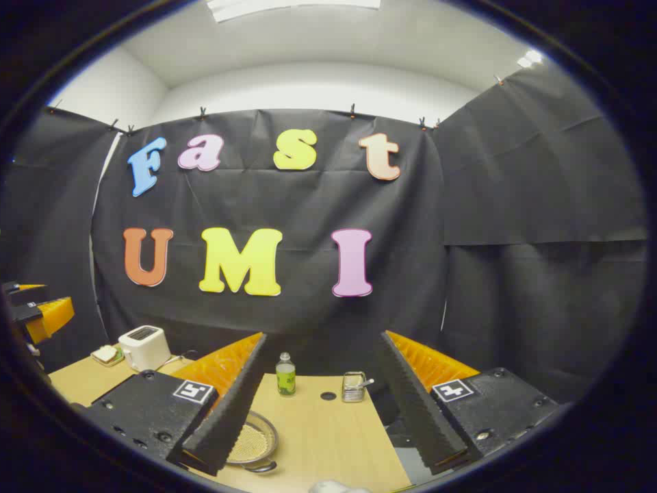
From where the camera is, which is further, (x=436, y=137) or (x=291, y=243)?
(x=436, y=137)

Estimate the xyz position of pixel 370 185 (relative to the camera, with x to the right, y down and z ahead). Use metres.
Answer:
(0.192, -0.311, 0.948)

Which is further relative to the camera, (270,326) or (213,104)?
(213,104)

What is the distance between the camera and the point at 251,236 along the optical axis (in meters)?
0.864

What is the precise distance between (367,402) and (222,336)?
64.8 centimetres

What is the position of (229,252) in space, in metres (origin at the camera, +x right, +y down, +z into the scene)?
(-0.405, 0.025, 0.838)

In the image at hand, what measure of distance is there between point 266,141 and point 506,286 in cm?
123.4

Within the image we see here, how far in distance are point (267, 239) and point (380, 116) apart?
98.8 cm

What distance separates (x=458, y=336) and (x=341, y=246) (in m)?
0.685

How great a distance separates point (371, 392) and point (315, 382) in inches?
15.67

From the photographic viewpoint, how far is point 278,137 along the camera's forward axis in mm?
936

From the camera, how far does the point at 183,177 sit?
799 millimetres

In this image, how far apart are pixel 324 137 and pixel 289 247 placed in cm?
63.4

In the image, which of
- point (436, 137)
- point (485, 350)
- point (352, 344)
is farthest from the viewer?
point (436, 137)

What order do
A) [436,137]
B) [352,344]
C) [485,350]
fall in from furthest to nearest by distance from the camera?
[436,137] → [352,344] → [485,350]

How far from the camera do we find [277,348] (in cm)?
82.2

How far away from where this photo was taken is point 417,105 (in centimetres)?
106.5

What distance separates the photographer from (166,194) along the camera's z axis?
761 millimetres

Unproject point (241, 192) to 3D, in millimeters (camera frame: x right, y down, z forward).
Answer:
(-377, -270, 885)

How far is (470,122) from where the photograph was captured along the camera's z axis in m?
0.717

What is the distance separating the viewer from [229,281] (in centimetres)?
82.5

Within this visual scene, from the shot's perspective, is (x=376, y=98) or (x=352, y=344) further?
(x=376, y=98)

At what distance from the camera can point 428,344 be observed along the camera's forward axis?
35.20 inches
